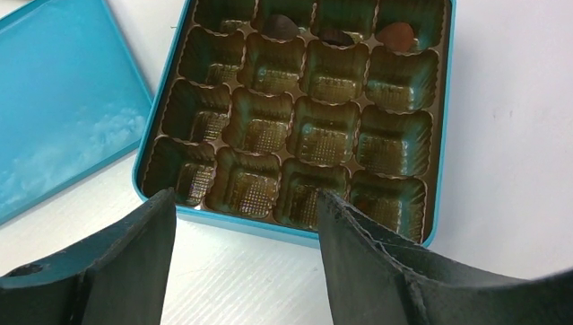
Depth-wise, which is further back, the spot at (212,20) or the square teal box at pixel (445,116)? the spot at (212,20)
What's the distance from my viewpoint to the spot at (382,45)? 0.257 m
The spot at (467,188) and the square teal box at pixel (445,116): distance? 0.071 m
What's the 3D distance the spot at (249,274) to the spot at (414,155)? 0.140 m
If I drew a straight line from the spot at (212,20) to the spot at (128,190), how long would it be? 0.149 m
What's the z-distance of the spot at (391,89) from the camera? 0.296 m
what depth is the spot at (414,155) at 0.272 m
